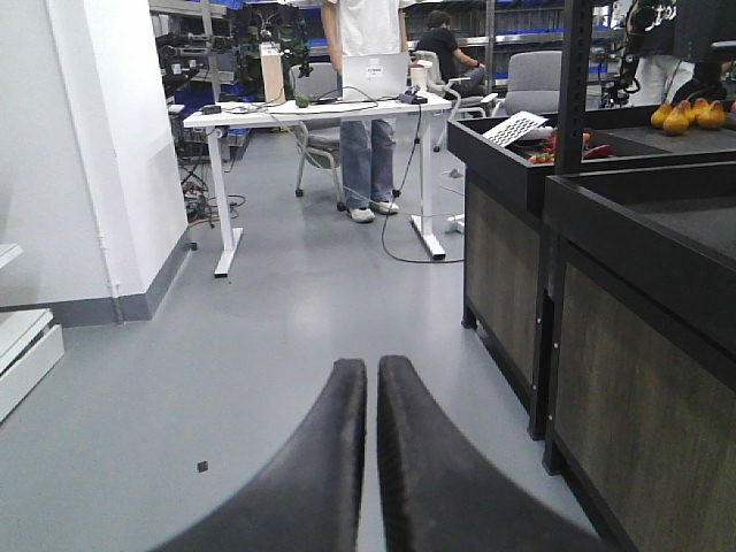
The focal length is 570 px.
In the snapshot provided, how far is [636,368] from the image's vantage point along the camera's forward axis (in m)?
0.98

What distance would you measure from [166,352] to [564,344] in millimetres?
1430

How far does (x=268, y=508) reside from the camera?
6.6cm

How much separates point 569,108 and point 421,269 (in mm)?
1577

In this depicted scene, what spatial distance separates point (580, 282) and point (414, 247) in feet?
5.96

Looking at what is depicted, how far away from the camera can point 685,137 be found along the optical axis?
176.2 centimetres

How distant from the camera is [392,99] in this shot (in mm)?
2762

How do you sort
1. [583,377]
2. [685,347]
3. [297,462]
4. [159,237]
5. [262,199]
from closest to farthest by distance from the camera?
[297,462] → [685,347] → [583,377] → [159,237] → [262,199]

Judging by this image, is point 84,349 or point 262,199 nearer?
point 84,349

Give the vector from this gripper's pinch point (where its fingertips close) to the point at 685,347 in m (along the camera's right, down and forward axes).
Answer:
(0.462, 0.101, 0.713)

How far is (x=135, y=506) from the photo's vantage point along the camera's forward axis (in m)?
1.38

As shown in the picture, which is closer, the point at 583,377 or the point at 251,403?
the point at 583,377

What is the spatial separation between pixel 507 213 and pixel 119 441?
126.8cm

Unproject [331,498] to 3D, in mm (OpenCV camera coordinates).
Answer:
(-4, 29, 68)

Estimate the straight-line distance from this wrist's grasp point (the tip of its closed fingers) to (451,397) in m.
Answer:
1.67

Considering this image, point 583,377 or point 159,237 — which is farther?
point 159,237

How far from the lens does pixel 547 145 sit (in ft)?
5.49

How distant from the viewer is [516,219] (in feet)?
4.99

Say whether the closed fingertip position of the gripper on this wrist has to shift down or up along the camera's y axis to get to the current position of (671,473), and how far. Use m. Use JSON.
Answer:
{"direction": "down", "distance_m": 0.312}

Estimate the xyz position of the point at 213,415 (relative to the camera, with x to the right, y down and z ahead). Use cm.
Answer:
(-46.1, 47.1, 170.0)

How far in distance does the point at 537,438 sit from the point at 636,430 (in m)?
0.55

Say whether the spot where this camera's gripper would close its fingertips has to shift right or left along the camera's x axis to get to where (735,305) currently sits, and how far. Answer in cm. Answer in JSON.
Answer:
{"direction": "right", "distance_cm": 44.3}

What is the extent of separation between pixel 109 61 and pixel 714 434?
2.19m

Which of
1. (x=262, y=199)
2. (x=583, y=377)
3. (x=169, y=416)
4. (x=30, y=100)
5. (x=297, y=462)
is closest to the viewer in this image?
(x=297, y=462)

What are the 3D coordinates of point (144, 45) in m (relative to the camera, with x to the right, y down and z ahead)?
(-1.012, -0.964, 2.589)

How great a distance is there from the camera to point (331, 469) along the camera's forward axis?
75 millimetres

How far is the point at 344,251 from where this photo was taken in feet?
9.78
